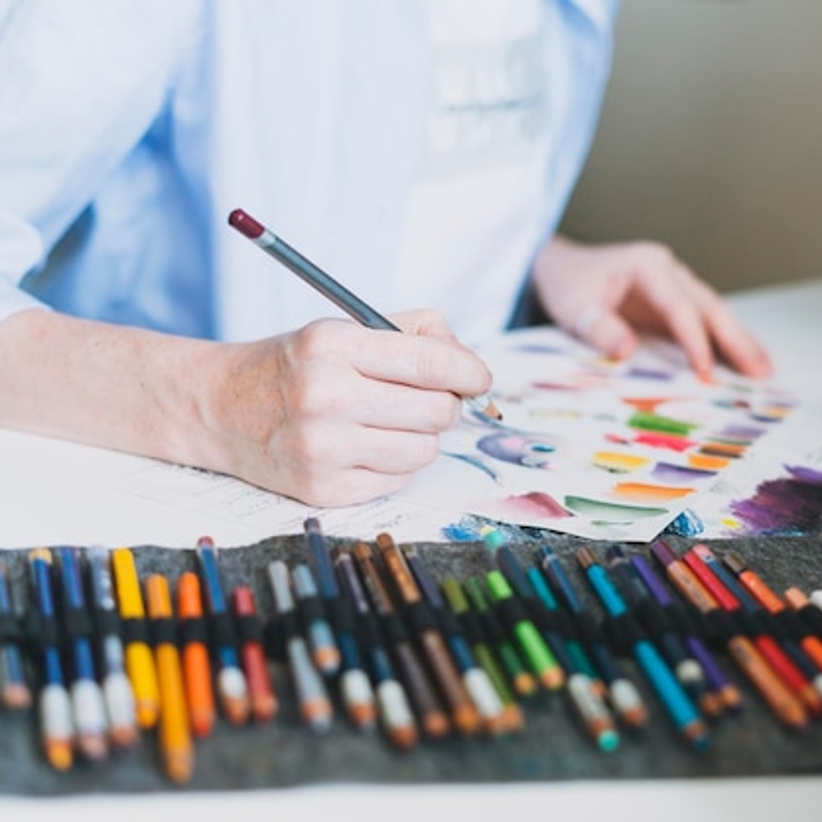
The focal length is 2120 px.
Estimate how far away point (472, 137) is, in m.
1.441
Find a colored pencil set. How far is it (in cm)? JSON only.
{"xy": [401, 643], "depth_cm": 84.8}
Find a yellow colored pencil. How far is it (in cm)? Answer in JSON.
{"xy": [170, 685], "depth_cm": 81.3}
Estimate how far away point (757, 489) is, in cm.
108.1
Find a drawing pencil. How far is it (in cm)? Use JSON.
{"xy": [332, 290], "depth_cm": 105.0}
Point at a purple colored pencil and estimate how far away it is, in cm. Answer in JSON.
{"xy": [688, 635], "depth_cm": 87.7}
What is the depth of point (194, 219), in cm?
134.5
